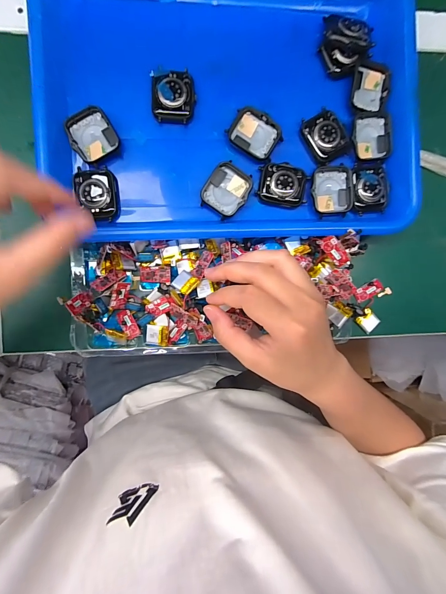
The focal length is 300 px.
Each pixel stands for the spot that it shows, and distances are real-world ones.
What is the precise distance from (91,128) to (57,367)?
68.0 centimetres

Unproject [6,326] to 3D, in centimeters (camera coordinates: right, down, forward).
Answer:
(-20.3, 2.7, 28.2)

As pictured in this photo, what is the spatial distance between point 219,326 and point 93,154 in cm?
18.5

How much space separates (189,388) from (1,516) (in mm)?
242

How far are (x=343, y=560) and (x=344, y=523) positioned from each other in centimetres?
2.4

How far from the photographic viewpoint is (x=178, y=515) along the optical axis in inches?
8.06

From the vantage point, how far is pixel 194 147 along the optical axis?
0.28m

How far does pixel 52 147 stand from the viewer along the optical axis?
0.24 meters

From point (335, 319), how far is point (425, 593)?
190 millimetres

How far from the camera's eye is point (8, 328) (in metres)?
0.28

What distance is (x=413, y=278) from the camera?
1.294ft

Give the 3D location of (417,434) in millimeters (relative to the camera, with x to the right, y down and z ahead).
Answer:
(211, 149, 325)

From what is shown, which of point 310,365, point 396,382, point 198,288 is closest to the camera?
point 310,365

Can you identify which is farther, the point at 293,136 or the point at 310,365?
the point at 293,136

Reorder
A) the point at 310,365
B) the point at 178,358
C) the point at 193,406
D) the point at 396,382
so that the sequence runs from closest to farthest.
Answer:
the point at 310,365 → the point at 193,406 → the point at 178,358 → the point at 396,382

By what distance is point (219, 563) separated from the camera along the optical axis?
0.591 ft

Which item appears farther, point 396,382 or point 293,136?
point 396,382

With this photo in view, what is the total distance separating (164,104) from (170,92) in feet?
0.04

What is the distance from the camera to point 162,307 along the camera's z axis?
27.5 centimetres

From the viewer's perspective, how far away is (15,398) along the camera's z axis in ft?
2.26

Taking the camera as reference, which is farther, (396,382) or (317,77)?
(396,382)

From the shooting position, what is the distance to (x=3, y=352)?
0.28 metres

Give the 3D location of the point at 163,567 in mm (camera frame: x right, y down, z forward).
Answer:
(-35, 160, 176)
